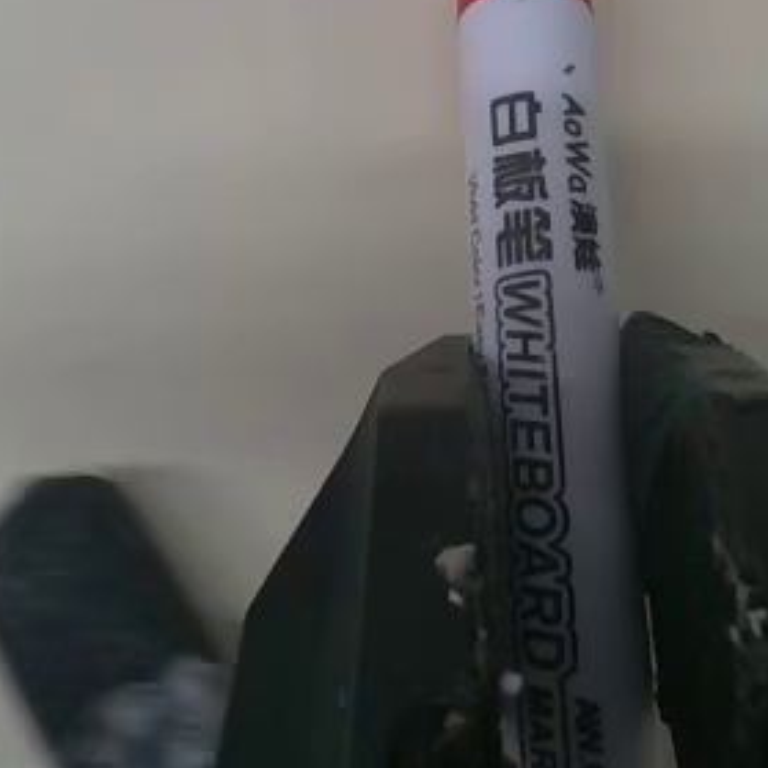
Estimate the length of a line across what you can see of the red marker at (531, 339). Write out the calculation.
Physical size: about 1.2 cm
Opposite edges: (476, 342), (614, 335)
Size in pixels = sqrt((614 - 476)^2 + (342 - 335)^2) = 138 px
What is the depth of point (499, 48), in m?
0.101
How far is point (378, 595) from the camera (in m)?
0.064
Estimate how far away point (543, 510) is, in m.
0.086
